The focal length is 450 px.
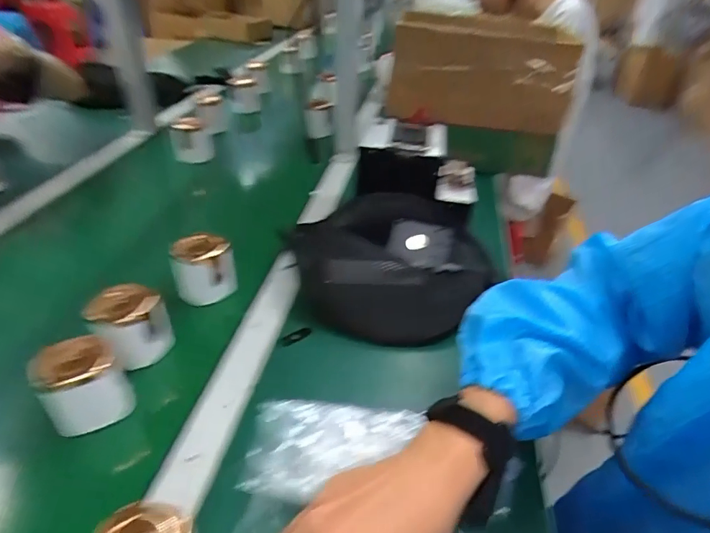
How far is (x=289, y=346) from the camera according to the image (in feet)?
1.737

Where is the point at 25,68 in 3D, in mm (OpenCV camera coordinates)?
(-515, -312, 757)

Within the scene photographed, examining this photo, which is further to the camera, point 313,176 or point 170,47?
point 170,47

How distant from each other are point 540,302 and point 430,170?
0.330 meters

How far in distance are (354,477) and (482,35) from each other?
73.6 centimetres

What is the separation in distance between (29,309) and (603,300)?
0.926m

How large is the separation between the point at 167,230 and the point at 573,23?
3.393 ft

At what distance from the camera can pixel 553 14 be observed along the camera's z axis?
1009 mm

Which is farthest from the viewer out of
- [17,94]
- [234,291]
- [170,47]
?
[170,47]

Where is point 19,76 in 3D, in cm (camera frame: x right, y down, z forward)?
(-53.1, -30.2, 76.6)

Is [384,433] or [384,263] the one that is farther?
[384,263]

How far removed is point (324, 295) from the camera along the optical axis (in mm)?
555

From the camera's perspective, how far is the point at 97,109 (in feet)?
3.828

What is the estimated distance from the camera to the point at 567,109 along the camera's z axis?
0.873 m

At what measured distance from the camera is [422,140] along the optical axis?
2.356 feet

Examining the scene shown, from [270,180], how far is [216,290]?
0.576 m

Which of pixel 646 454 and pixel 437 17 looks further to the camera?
pixel 437 17

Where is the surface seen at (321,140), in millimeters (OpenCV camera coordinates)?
(-76, -298, 1086)

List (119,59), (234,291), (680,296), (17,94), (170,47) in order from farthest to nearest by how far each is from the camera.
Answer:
(170,47) → (119,59) → (17,94) → (234,291) → (680,296)

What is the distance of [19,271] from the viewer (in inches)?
33.55

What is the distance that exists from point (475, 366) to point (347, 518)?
5.84 inches

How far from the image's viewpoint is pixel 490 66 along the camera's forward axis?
80.2 centimetres

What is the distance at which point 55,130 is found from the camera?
48.73 inches
